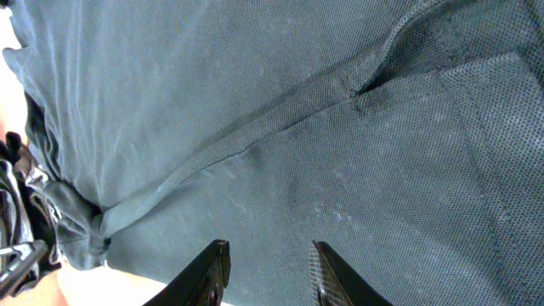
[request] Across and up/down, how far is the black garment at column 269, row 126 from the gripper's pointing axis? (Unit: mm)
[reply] It's 1 millimeter left and 22 millimeters up.
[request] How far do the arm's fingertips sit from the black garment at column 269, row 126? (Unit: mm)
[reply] 73 millimeters in a straight line.
